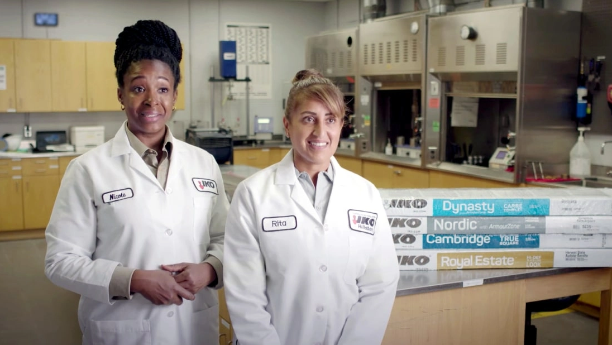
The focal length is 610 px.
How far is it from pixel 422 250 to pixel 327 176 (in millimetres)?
654

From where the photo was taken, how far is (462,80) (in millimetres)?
5492

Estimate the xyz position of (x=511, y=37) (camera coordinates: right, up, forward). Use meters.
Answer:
(1.61, 1.06, 4.80)

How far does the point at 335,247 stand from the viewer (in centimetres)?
177

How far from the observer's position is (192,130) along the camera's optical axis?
6.03 m

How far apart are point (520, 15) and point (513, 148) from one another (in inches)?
42.8

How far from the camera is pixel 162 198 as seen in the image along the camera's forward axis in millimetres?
1727

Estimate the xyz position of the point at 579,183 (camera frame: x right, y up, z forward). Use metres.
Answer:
(2.14, -0.09, 4.79)

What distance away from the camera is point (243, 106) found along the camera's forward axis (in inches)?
332

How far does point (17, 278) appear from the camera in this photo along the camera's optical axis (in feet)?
17.5

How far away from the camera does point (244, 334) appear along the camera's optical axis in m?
1.70

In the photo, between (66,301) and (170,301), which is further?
(66,301)

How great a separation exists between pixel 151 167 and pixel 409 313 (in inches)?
41.1

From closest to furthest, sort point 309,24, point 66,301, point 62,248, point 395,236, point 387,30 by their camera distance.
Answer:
point 62,248, point 395,236, point 66,301, point 387,30, point 309,24

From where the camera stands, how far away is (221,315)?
2.65m

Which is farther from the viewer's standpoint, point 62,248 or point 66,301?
point 66,301

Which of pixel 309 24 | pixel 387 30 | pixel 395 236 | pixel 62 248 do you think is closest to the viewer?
pixel 62 248

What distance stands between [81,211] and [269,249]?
52 cm

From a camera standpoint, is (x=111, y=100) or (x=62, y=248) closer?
(x=62, y=248)

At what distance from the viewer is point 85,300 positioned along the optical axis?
1739 millimetres

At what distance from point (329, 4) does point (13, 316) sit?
19.7ft

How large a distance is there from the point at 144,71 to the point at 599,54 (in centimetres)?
428

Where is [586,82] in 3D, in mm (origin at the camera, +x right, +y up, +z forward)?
(2273, 727, 4965)
